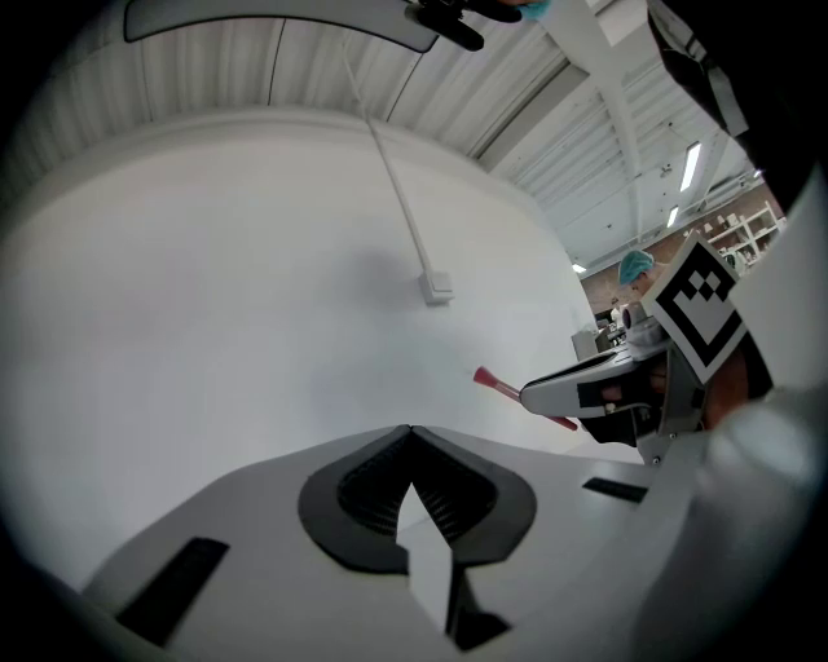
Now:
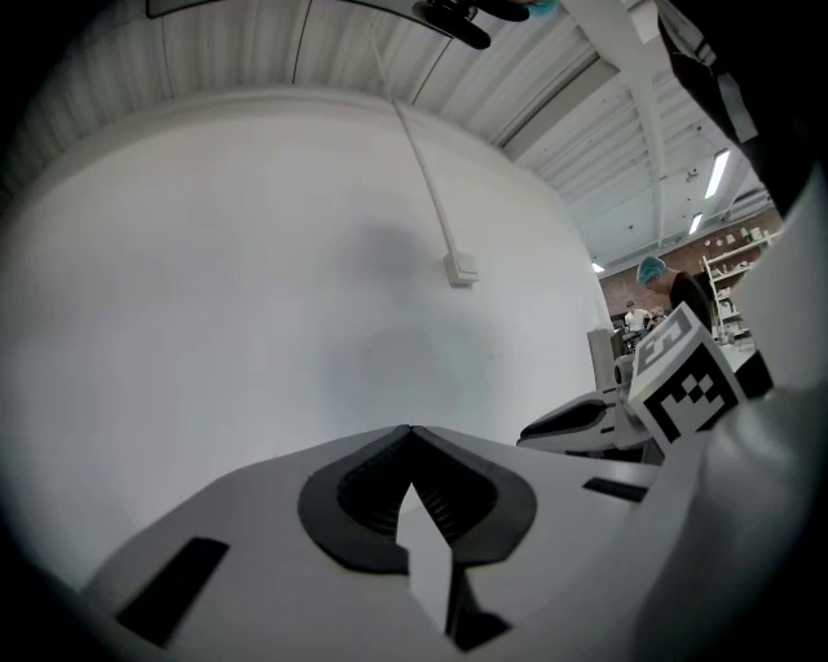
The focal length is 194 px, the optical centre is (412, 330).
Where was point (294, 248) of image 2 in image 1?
[269, 277]
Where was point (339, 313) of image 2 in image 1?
[315, 340]
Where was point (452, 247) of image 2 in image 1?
[426, 266]
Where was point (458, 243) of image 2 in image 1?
[433, 262]
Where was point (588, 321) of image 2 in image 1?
[571, 325]
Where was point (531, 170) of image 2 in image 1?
[506, 179]
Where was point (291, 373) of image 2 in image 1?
[272, 401]
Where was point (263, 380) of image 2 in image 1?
[245, 410]
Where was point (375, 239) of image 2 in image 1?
[349, 263]
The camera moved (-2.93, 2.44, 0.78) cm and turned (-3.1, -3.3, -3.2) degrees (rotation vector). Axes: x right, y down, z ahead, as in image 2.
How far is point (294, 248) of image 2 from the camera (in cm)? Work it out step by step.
Match in image 1: (269, 277)
Lens distortion: too large to triangulate
Depth ≈ 36.8 cm
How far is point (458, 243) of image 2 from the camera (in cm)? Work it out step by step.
Match in image 1: (433, 262)
Lens distortion: small
With the camera's turn undone = (433, 262) rotated by (3.1, 3.3, 3.2) degrees = (449, 251)
Shift in x = 449 - 458 = -9 px, too small to triangulate
Depth ≈ 58.4 cm
